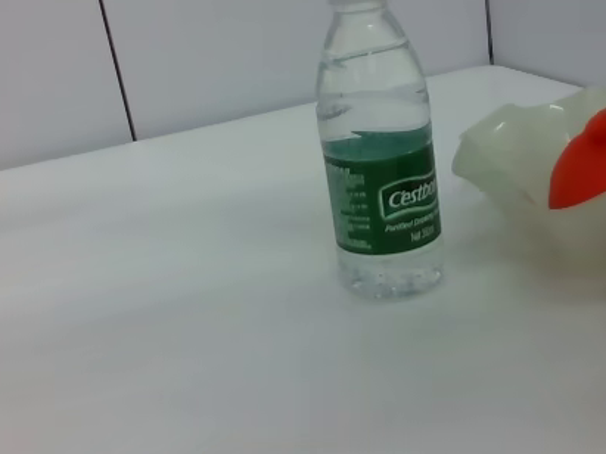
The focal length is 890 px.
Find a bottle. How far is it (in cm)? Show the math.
Pixel: (375, 127)
Opposite edges: (320, 133), (429, 123)
Size in pixels = √((429 - 320)² + (133 - 123)²) = 109 px
Physical size ≈ 5.7 cm
Distance = focal length × physical size / size in pixels = 890 × 5.7 / 109 = 46.5 cm
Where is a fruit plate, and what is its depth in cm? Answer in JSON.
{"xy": [509, 152], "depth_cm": 57.5}
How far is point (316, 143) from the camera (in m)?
0.792
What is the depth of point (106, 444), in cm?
39.2
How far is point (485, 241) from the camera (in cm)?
54.3
